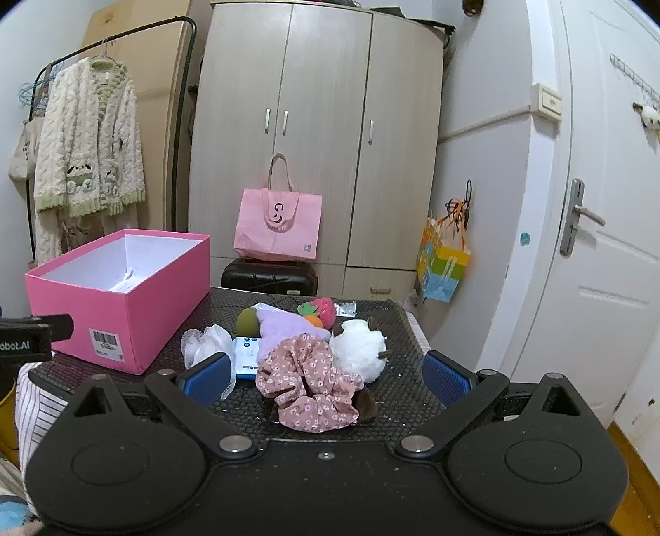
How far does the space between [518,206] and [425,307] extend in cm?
67.5

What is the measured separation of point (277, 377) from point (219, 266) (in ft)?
3.524

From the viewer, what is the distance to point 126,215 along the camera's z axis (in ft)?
3.817

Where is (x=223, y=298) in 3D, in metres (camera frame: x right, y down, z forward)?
(-0.191, 0.021, 0.550)

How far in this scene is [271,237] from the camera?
111.7 cm

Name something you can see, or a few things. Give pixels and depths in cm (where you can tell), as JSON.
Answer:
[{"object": "floral scrunchie", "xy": [312, 384], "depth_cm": 30.7}, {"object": "pink box", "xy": [119, 289]}]

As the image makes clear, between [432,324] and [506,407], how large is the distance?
3.865 ft

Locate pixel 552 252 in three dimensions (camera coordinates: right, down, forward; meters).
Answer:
(0.625, -0.098, 0.677)

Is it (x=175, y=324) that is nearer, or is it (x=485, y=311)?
(x=175, y=324)

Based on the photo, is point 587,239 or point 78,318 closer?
point 78,318

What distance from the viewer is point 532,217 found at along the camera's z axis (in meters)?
0.657

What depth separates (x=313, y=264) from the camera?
51.83 inches

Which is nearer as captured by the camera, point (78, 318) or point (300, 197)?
point (78, 318)

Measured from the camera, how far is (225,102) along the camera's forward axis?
1030 millimetres

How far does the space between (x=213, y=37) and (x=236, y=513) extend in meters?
1.469

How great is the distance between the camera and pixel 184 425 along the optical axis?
6.1 centimetres

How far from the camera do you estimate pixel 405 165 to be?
1.202 m

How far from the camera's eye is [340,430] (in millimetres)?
284
